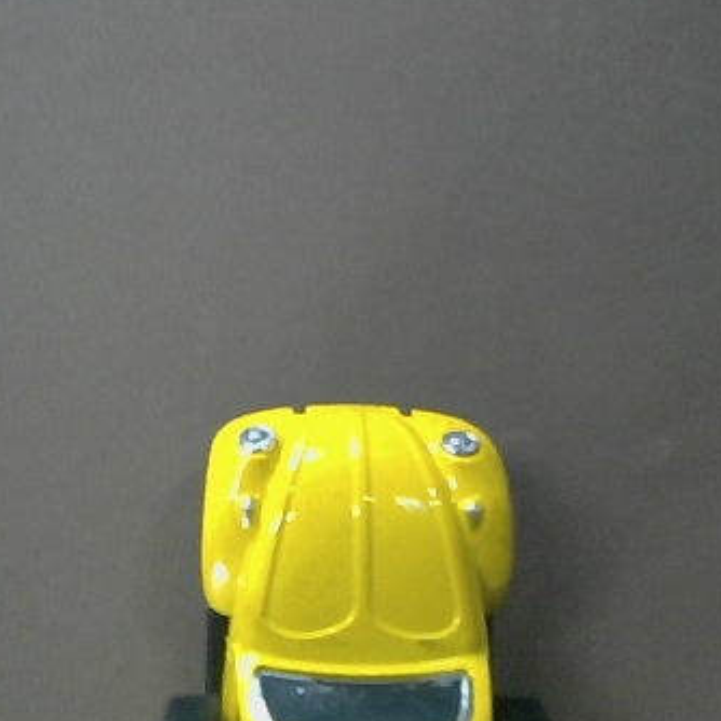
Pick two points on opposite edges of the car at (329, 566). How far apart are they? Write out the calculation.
Physical span ~ 4.7 cm
Endpoints: (201, 566), (512, 566)
Apparent span = 512 - 201 = 311 px
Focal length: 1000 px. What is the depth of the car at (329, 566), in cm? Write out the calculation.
Distance from the camera = focal length * physical span / apparent span = 1000 * 4.7 / 311 = 15.1 cm
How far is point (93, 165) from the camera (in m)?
0.193
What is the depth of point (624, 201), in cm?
19.6
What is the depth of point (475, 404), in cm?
18.5
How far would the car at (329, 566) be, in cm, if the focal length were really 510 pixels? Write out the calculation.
Distance from the camera = focal length * physical span / apparent span = 510 * 4.7 / 311 = 7.7 cm
